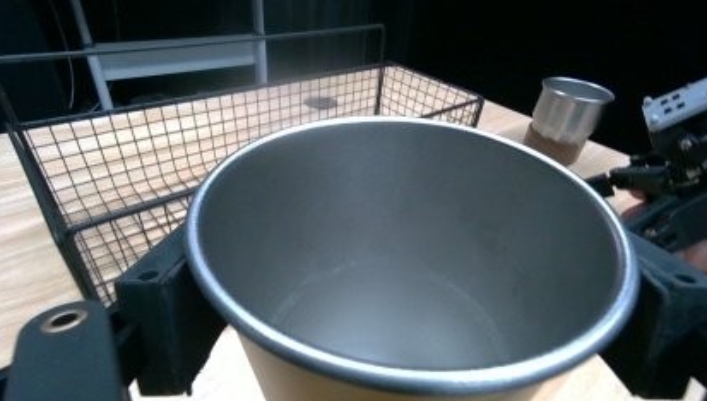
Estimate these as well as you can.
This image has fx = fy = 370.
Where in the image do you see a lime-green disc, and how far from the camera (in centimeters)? no lime-green disc in this image
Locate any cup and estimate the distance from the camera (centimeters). (403, 280), 12.6 cm
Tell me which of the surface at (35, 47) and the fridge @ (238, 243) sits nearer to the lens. no fridge in view
